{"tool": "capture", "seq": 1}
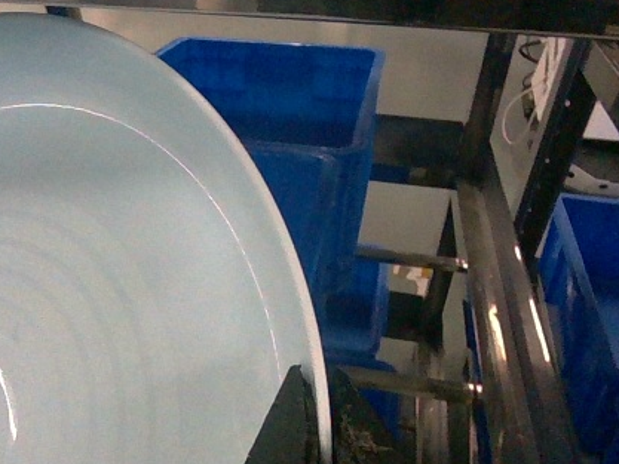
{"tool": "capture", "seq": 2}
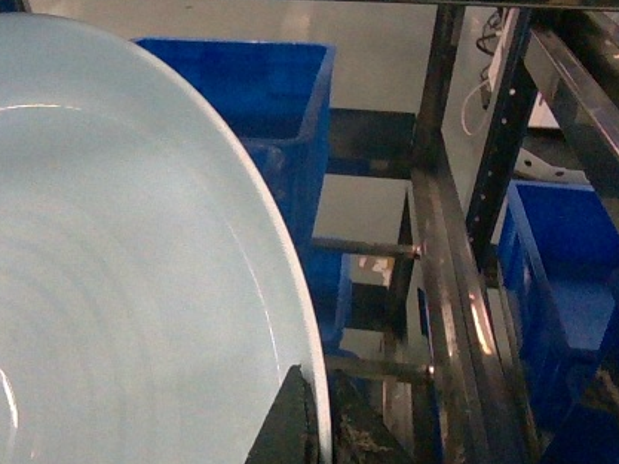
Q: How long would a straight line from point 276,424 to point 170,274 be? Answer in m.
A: 0.049
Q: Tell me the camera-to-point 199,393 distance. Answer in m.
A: 0.113
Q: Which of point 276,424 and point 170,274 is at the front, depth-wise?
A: point 276,424
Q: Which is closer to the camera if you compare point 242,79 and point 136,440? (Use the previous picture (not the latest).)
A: point 136,440
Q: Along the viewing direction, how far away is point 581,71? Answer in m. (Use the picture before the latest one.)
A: 0.831
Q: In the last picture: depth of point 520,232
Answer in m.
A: 1.102
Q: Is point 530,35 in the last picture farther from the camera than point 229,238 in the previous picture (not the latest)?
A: Yes
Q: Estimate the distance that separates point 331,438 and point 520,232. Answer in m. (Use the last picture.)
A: 1.085
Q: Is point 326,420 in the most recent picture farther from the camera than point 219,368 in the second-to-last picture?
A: No
